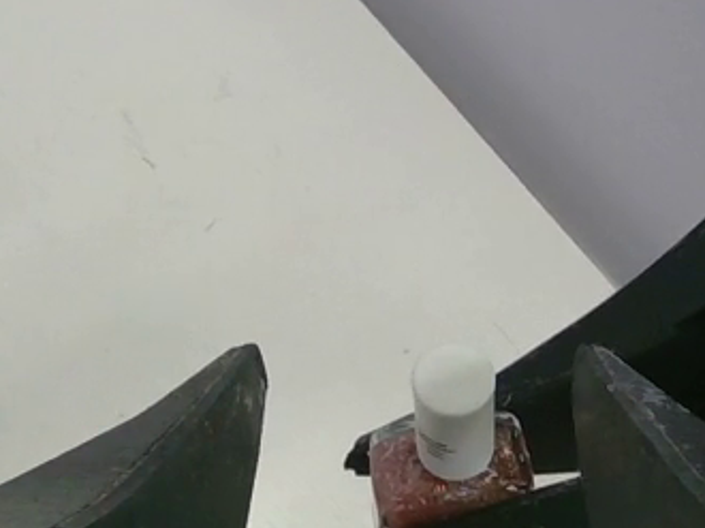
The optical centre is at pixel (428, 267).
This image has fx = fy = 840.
Q1. Please determine the vector pointing from the gripper's fingertips to the small bottle, with components in centimeters along the camera axes (x forward, y left, z up).
A1. (2.2, -0.5, -2.3)

